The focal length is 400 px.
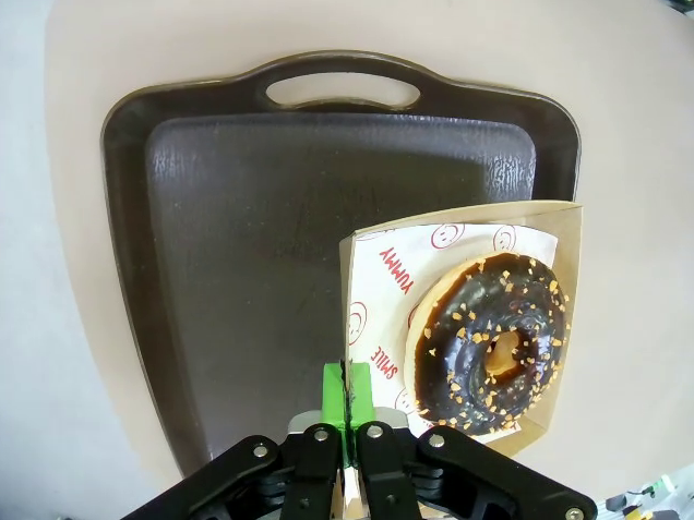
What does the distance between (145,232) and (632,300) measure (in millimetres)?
379

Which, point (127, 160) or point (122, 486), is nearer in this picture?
point (127, 160)

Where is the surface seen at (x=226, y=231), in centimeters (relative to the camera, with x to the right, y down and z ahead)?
(-7.7, -1.8, 24.3)

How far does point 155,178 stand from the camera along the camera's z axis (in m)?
0.229

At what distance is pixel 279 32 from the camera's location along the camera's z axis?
206 mm

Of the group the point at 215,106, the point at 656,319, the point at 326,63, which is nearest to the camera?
the point at 326,63

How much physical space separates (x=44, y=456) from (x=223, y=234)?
0.401 meters

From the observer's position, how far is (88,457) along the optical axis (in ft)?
1.082

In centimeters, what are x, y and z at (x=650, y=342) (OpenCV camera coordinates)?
(28.8, 7.7, 28.9)

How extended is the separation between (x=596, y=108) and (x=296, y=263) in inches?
9.18

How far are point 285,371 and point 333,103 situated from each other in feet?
0.613

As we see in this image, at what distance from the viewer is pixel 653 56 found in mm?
204

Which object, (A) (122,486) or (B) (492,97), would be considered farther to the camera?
(A) (122,486)

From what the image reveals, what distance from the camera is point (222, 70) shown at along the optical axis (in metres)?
0.212

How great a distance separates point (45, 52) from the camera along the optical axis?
19.7 centimetres

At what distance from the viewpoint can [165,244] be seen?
24.4 cm

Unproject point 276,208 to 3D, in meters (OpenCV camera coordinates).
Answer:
(-0.043, -0.032, 0.239)

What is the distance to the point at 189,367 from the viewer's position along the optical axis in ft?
0.911

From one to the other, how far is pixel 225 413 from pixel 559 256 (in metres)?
0.267

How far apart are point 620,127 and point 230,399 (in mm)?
360

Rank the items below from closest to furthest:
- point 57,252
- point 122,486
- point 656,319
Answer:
point 57,252, point 656,319, point 122,486

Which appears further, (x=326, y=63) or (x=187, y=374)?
(x=187, y=374)

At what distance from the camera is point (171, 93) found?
0.196 meters
